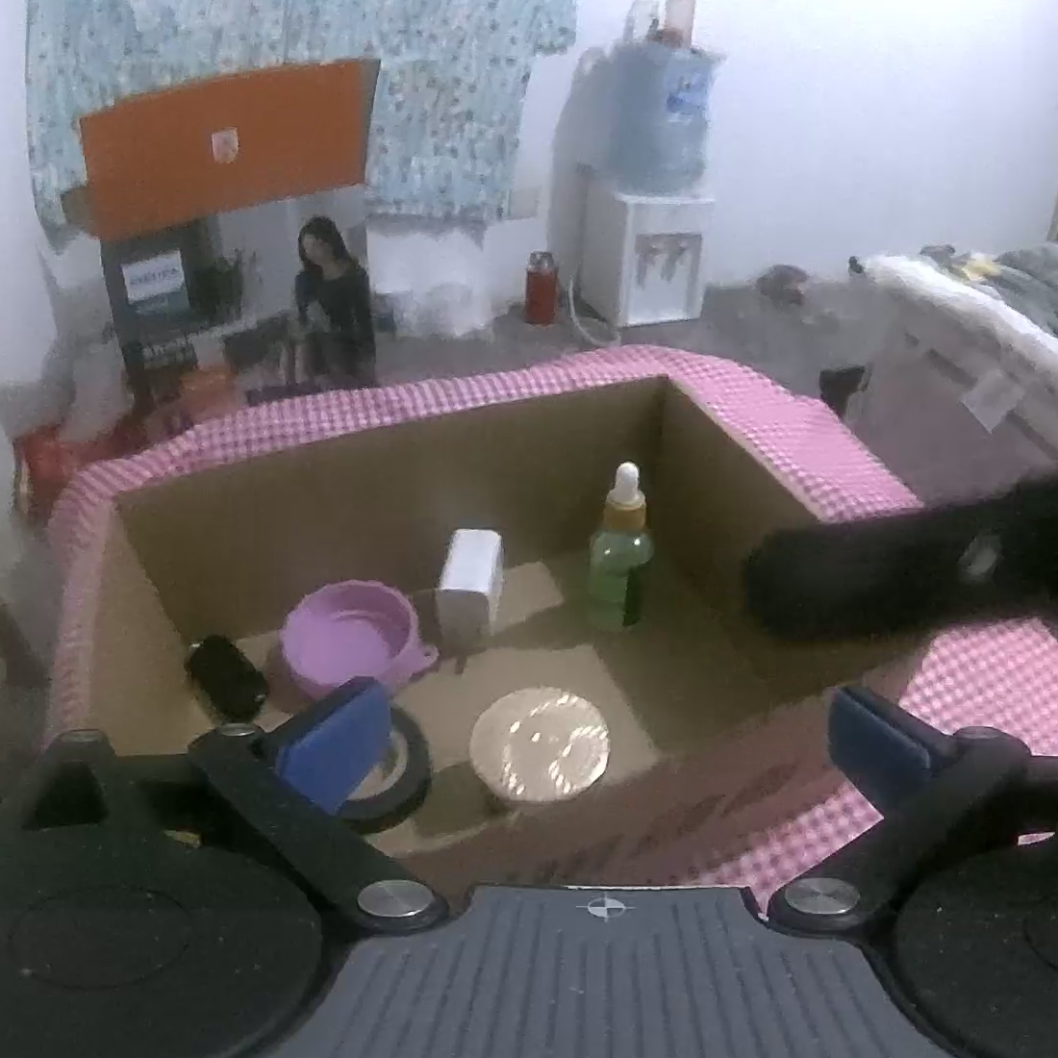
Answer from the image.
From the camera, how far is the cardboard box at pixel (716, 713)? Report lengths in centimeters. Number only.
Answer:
33.7
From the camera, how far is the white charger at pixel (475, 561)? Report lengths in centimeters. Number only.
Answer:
35.1
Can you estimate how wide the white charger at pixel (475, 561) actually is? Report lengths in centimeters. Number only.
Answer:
2.9
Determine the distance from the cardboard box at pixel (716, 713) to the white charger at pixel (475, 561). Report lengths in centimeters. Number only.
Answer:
13.8
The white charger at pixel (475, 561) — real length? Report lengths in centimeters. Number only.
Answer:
6.1
